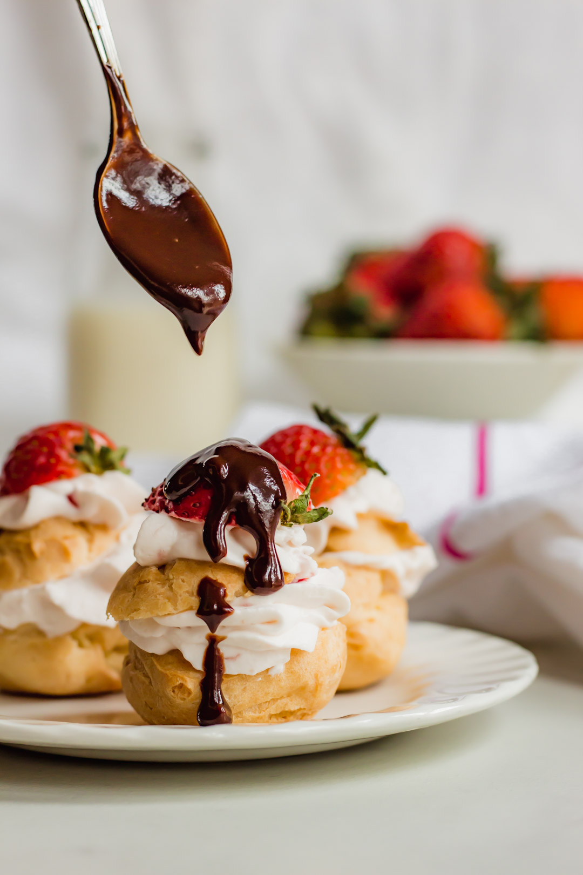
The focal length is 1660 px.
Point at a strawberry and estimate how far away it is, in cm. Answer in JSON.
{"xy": [204, 499], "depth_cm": 42.7}
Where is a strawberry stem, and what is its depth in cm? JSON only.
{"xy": [348, 435], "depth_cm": 50.7}
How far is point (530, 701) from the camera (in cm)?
49.6
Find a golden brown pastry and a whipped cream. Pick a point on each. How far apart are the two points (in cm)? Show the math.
Golden brown pastry: pixel (229, 601), depth: about 42.6 cm
Whipped cream: pixel (252, 626), depth: about 42.6 cm
Difference in the image plane: about 0.9 cm
Depth difference = 42.6 - 42.6 = 0.0 cm
Total distance = sqrt(difference in the image plane^2 + depth difference^2) = sqrt(0.9^2 + 0.0^2) = 0.9 cm
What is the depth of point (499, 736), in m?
0.461
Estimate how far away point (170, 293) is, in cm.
43.7
